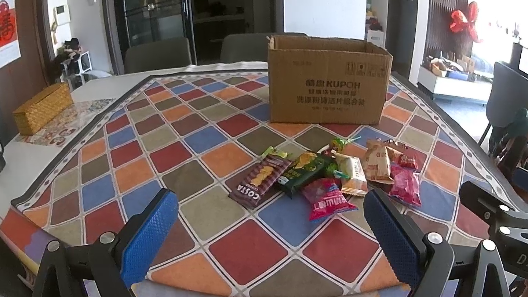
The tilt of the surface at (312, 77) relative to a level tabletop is 87 deg.
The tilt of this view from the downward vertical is 54 deg.
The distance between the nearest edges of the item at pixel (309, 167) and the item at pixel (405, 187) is 9.1 centimeters.
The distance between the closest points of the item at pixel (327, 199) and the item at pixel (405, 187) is 6.3 centimeters.
